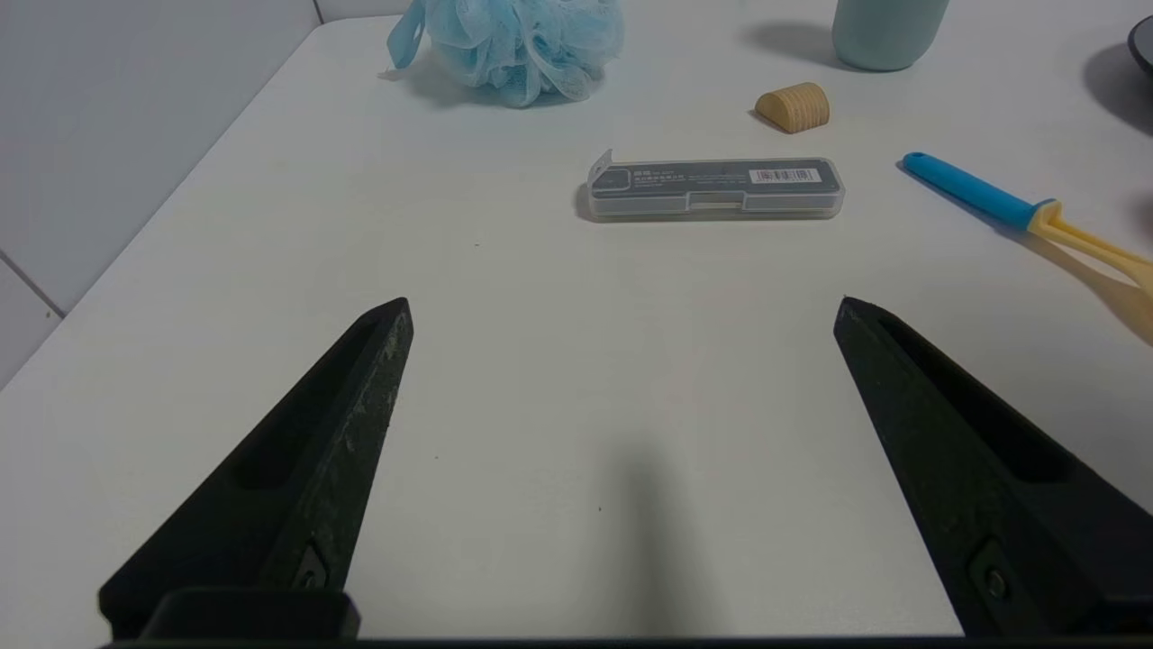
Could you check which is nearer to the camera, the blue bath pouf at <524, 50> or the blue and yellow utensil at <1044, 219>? the blue and yellow utensil
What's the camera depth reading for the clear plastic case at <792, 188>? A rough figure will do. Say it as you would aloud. eleven inches
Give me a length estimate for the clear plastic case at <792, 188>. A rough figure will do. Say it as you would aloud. five inches
